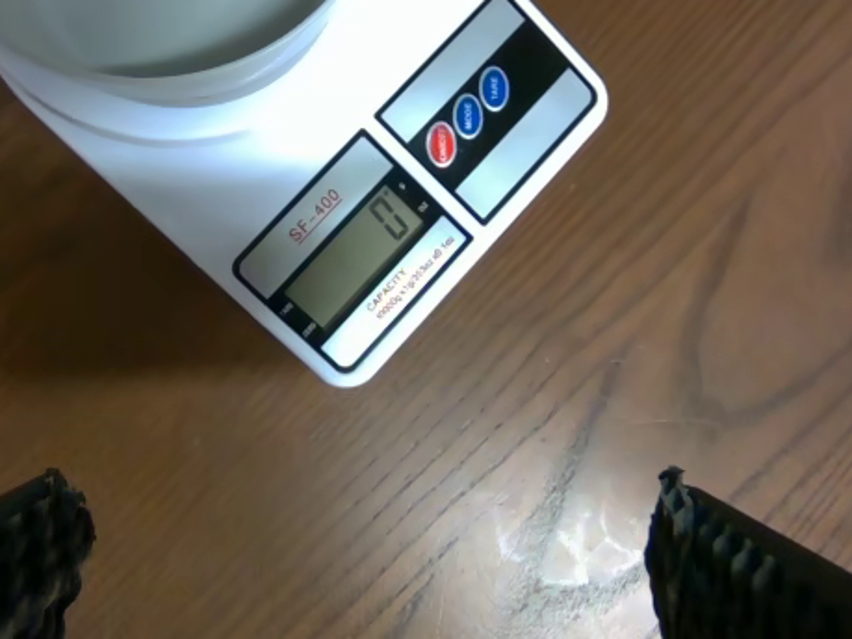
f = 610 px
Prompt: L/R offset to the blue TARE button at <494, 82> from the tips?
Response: Right by 44 millimetres.

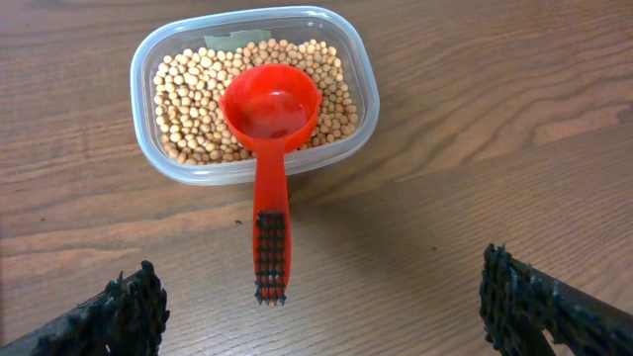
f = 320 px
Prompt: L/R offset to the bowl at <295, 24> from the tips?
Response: Left by 15 millimetres.

